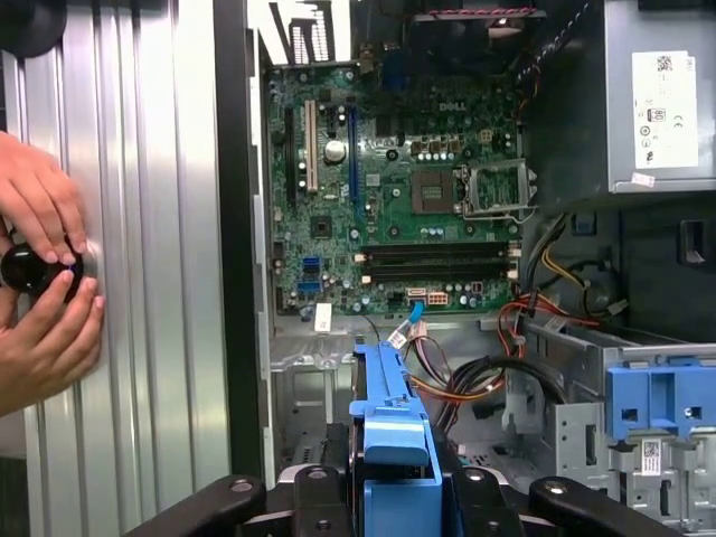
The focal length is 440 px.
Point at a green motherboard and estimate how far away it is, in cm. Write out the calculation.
Pixel: (402, 201)
Endpoints: (396, 89), (401, 311)
Apparent size = √((401 − 396)² + (311 − 89)²) = 222 px
True size ≈ 21.7 cm
Depth = focal length × true size ÷ apparent size = 440 × 21.7 ÷ 222 = 43.0 cm
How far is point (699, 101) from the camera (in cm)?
29.5
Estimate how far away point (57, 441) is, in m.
0.454
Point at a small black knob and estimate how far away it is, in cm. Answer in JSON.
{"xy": [31, 271], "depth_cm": 40.2}
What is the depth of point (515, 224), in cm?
43.7
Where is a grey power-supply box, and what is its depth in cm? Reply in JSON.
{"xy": [659, 101], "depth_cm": 29.5}
